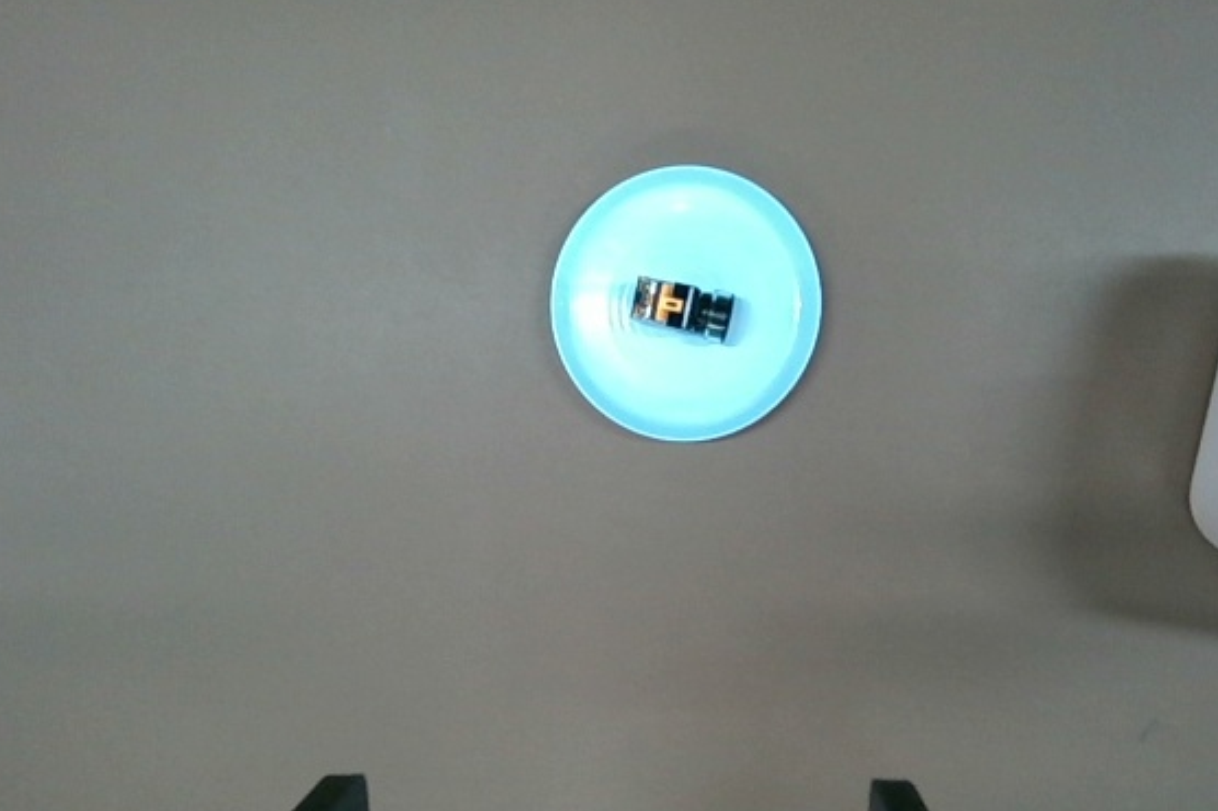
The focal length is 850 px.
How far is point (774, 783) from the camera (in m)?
0.644
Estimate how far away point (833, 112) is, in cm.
57.6
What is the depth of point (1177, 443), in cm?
59.5
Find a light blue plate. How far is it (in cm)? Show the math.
Position in the image: (702, 226)
Opposite edges: (685, 167), (685, 439)
Size in pixels = 439 - 167 = 272 px
Physical size ≈ 18.4 cm
Distance = focal length × physical size / size in pixels = 850 × 18.4 / 272 = 57.5 cm
